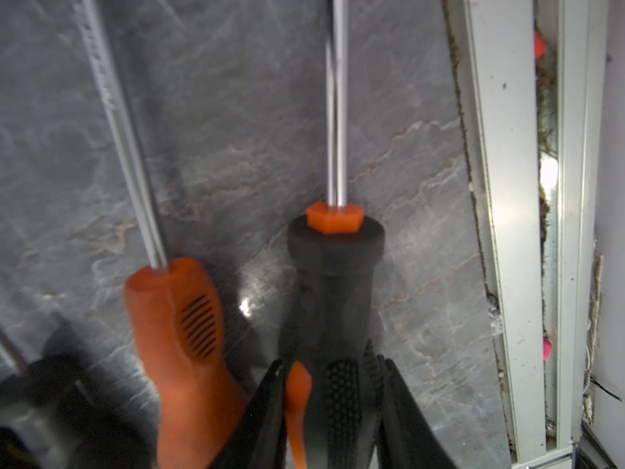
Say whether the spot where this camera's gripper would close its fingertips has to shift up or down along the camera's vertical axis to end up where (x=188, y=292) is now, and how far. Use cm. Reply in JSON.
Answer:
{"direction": "up", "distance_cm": 3.5}

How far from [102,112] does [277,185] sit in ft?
0.14

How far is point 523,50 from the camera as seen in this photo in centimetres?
8.1

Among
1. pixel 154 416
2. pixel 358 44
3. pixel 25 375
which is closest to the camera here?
pixel 358 44

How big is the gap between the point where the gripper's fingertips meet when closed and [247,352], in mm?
31

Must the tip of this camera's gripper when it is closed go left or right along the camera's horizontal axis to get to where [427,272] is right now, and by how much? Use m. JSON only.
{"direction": "right", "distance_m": 0.034}

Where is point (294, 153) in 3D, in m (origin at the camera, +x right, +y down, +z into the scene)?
(-0.005, -0.020, 0.071)

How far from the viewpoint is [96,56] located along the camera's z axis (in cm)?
5.7

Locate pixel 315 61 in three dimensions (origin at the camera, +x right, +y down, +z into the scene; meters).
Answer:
(0.001, -0.039, 0.063)

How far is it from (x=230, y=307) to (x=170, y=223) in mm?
31

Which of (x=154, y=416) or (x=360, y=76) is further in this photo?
(x=154, y=416)

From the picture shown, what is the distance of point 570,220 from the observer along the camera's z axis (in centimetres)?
10.9

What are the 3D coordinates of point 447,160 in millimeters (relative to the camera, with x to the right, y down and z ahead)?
(40, -20, 74)

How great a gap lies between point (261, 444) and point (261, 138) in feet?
0.23

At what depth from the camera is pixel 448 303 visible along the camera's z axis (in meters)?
0.10

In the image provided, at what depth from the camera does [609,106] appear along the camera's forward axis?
0.401 ft

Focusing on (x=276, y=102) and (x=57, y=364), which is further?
(x=57, y=364)

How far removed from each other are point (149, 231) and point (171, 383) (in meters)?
0.04

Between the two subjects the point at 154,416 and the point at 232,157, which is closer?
the point at 232,157

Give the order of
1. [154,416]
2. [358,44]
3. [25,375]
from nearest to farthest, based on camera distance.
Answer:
1. [358,44]
2. [25,375]
3. [154,416]

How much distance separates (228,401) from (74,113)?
0.08 metres

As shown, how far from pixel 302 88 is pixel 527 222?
0.350ft

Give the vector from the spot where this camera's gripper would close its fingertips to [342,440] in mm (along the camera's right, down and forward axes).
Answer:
(2, 3, -24)

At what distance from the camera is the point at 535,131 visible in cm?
9.2

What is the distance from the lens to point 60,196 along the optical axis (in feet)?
0.23

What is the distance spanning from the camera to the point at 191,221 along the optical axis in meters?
0.08

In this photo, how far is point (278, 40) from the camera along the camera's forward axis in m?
0.06
